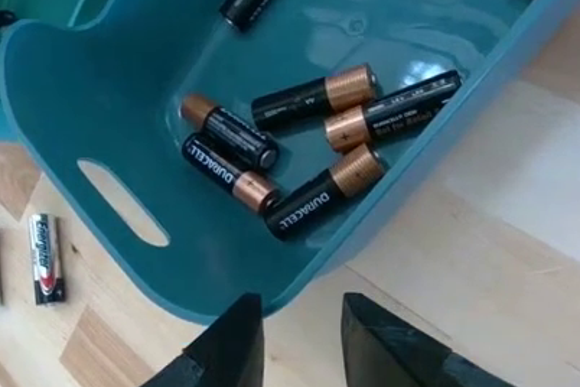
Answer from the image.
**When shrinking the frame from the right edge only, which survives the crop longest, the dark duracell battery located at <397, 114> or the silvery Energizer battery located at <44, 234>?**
the silvery Energizer battery

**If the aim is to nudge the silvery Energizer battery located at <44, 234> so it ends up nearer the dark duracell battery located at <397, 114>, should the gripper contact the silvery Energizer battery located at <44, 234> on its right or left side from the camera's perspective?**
left

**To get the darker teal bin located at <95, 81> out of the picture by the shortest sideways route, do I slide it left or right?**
left

